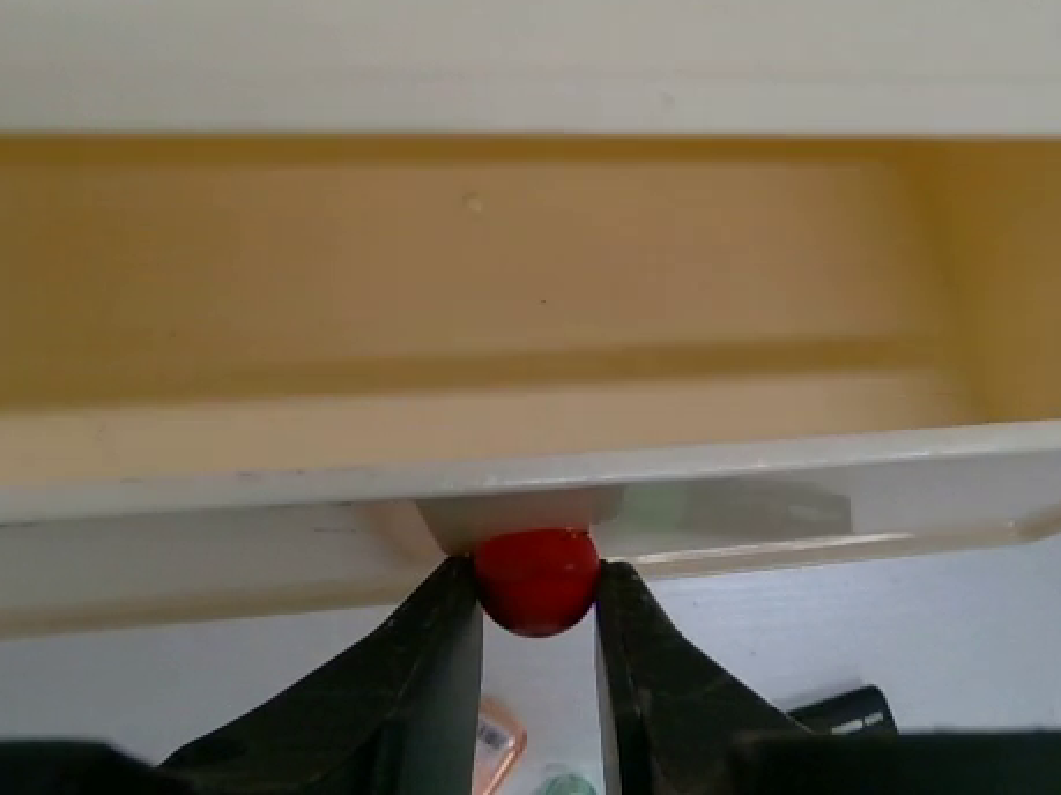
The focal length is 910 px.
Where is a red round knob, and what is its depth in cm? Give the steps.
Pixel: (535, 571)
Edge pixels: (477, 582), (597, 582)
Apparent size = 597 - 477 = 120 px
Real size ≈ 1.8 cm
Distance from the camera = focal length × real size / apparent size = 910 × 1.8 / 120 = 13.7 cm
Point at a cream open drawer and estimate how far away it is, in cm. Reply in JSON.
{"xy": [521, 354], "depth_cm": 18.4}
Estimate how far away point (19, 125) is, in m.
0.110
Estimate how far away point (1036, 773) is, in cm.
3.3
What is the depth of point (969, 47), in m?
0.137
